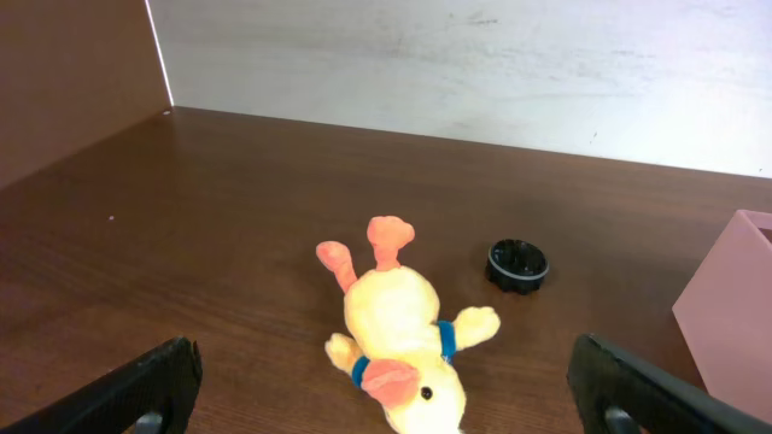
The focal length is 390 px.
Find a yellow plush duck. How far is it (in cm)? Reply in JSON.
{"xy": [395, 357], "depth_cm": 23.9}
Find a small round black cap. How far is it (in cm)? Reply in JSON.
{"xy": [519, 265], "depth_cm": 35.4}
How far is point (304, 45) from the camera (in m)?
0.60
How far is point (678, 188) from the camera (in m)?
0.51
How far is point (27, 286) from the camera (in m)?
0.33
